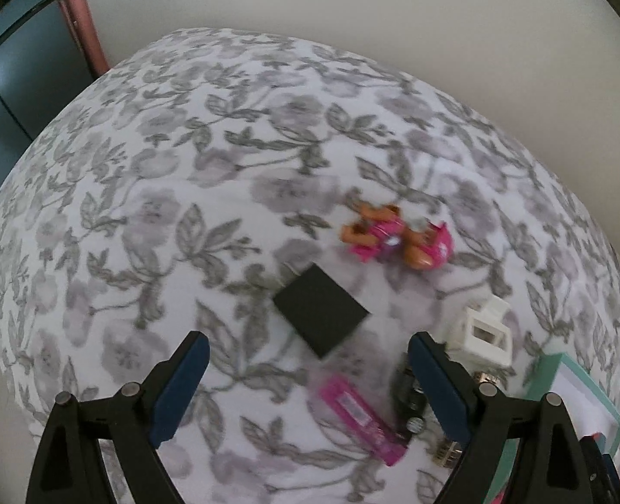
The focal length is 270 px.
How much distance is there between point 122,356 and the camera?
0.163 metres

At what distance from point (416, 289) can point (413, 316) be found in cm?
2.1

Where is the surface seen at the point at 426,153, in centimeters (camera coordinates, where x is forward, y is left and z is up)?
(24.8, -12.3, 10.4)

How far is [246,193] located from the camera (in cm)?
22.1

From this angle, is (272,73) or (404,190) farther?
(272,73)

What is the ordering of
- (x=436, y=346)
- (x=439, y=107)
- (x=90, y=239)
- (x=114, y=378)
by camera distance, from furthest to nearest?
(x=439, y=107), (x=90, y=239), (x=114, y=378), (x=436, y=346)

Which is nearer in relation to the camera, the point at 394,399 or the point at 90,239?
the point at 394,399

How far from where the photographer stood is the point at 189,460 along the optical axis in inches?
5.33

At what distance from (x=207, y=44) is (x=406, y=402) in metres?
0.592

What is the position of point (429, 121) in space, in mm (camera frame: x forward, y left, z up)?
(273, -145, 160)

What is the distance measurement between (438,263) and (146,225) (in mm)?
246

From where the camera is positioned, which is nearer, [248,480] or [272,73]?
[248,480]

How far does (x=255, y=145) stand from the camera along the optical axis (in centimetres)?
24.5

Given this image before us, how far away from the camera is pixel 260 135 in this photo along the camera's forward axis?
25.2 cm

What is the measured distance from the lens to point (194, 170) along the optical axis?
0.764 feet

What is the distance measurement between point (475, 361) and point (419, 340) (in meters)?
0.103

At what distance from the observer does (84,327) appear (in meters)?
0.168

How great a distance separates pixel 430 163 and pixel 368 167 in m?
0.070

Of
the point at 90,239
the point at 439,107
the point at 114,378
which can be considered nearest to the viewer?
the point at 114,378

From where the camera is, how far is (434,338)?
0.178 m

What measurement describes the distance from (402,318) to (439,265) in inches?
1.90

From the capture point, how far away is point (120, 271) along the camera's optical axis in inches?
7.49

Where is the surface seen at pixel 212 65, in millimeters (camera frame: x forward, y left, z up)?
(320, 150, 293)
